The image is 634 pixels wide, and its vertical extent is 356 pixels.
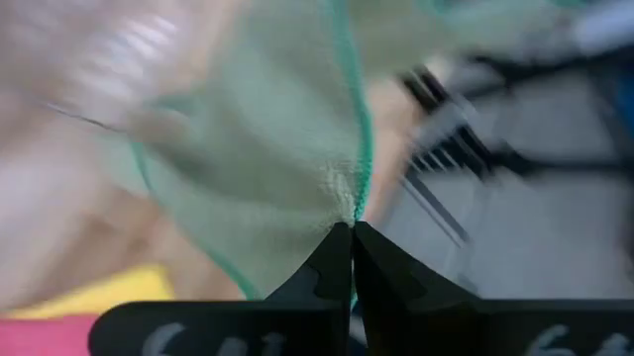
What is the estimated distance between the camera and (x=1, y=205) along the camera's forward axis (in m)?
0.335

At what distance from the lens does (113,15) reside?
0.406m

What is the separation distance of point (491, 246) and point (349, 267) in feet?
8.321

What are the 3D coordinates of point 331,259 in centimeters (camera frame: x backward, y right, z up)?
(-7.6, 0.3, -1.8)

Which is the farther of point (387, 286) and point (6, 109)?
point (6, 109)

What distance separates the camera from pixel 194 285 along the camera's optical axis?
0.443 m

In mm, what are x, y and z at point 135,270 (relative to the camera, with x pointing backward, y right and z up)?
(-402, -233, -113)

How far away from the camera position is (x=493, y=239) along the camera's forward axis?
2.272m

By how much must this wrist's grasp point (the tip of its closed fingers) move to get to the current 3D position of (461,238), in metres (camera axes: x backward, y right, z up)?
(-2.102, 0.967, -0.380)

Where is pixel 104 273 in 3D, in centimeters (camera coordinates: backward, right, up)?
(-38.3, -26.0, -11.1)

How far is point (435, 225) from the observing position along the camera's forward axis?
206.7 centimetres

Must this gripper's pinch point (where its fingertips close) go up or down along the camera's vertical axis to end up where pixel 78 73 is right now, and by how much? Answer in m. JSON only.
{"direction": "up", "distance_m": 0.149}

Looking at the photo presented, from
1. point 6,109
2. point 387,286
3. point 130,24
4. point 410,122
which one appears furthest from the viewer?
point 410,122

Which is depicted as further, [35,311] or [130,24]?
[130,24]

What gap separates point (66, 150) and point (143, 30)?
185 mm

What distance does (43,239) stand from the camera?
0.353m

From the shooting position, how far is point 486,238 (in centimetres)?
230.0

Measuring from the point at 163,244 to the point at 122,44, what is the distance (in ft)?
0.871

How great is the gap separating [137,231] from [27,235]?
105 millimetres

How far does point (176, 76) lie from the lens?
0.443 meters

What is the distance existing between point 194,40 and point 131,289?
35.0 cm

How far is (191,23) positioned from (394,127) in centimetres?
43.8

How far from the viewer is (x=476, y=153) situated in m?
0.833

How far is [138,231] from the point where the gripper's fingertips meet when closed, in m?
0.387

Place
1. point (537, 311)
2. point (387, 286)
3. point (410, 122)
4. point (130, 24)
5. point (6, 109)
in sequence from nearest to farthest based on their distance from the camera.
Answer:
1. point (537, 311)
2. point (387, 286)
3. point (6, 109)
4. point (130, 24)
5. point (410, 122)

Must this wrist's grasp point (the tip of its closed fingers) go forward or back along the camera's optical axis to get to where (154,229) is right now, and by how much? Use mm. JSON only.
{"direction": "forward", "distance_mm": 308}

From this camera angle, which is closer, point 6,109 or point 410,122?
point 6,109
